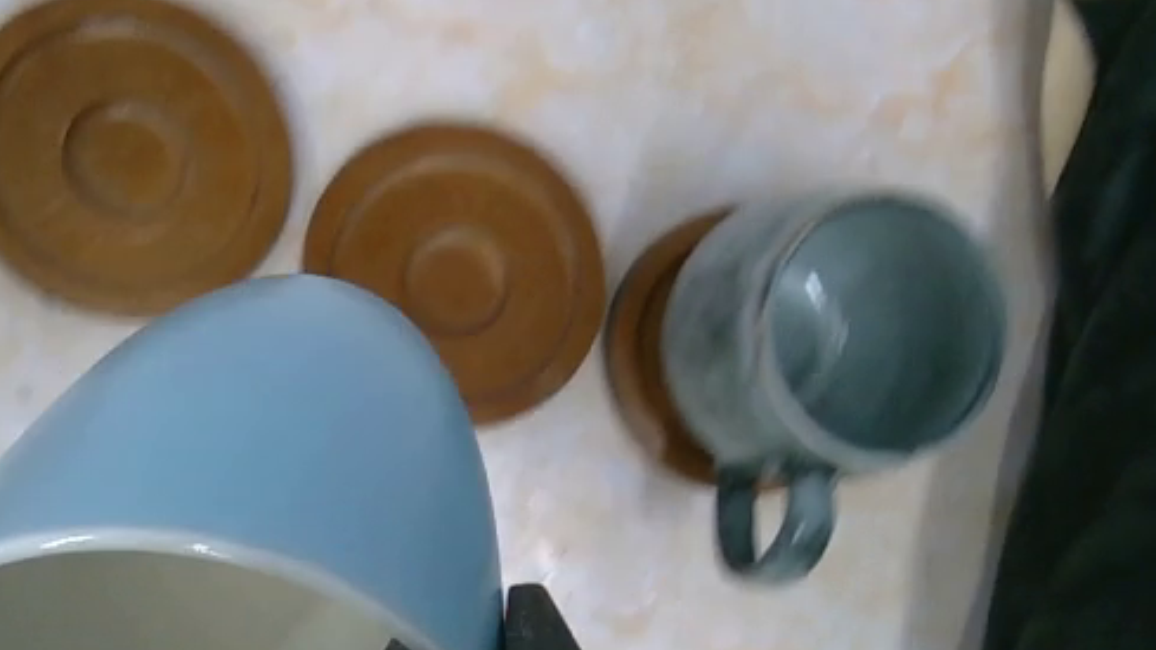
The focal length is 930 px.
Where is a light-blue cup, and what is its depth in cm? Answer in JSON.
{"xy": [249, 502], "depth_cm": 10.0}
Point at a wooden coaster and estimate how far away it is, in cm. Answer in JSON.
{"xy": [119, 140], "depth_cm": 31.0}
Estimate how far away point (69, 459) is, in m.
0.106
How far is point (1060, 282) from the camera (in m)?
0.362
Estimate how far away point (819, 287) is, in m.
0.337
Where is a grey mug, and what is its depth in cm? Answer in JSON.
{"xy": [833, 325], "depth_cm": 33.8}
